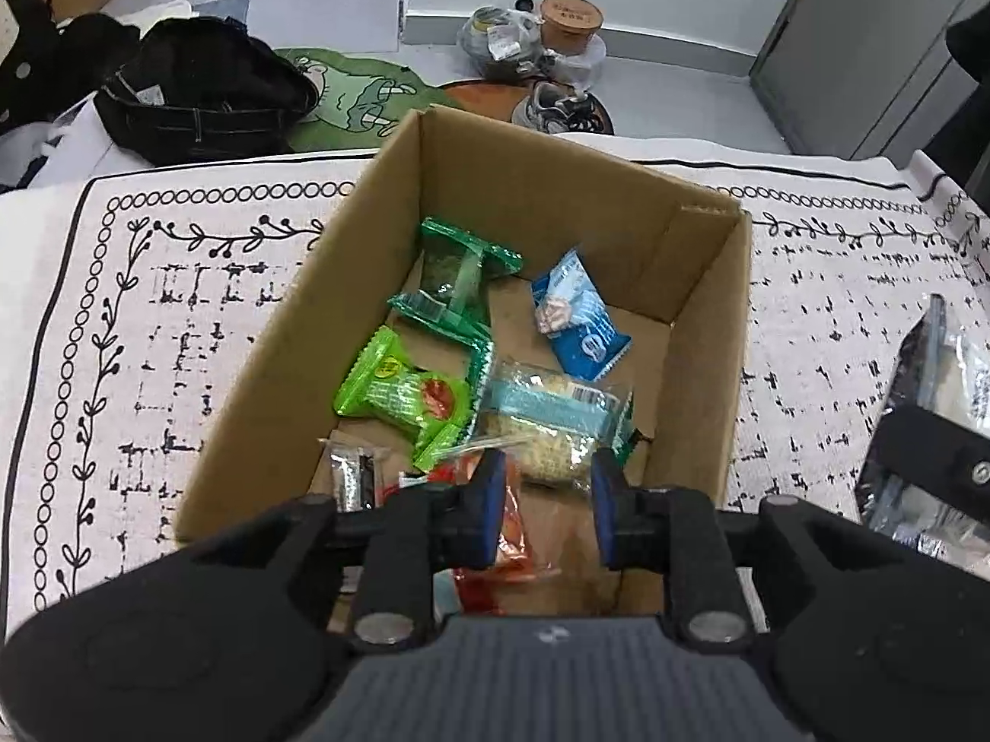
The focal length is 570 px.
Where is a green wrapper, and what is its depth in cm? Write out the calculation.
Location: (428, 404)
Edges: (354, 364), (461, 437)
Apparent size = √((461 − 354)² + (437 − 364)²) = 130 px
True size ≈ 5.8 cm
Distance = focal length × true size / apparent size = 570 × 5.8 / 130 = 25.4 cm
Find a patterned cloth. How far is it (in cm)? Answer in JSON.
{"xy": [178, 264], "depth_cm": 26.9}
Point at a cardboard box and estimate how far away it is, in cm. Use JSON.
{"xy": [664, 246], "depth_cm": 25.8}
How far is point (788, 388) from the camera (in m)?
0.302
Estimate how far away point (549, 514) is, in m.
0.240
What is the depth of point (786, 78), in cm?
126.1
